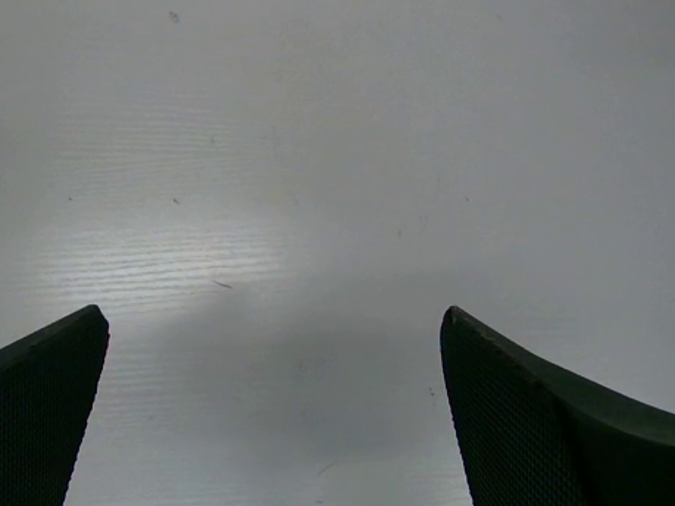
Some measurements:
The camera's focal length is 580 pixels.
Input: In this picture, how far from the camera is the spot at pixel <236, 41>? (in metres)
Output: 0.358 meters
Input: How far is the spot at pixel <338, 486> from where the picture was taken? (in metres)
Output: 0.350 meters
Input: Depth estimate for the spot at pixel <365, 349>, please. (in metres)
Output: 0.359 meters
Input: Straight-line distance, the spot at pixel <190, 234> to the spot at pixel <355, 384>? (in metres)
Output: 0.136 meters
Input: How far is the spot at pixel <355, 384> from me, looking through this camera? (in metres)
Output: 0.356 meters
